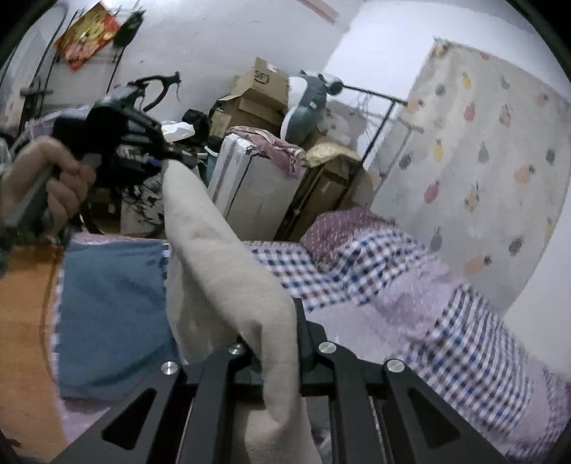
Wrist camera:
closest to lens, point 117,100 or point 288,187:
point 117,100
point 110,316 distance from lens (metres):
0.3
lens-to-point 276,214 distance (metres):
1.2
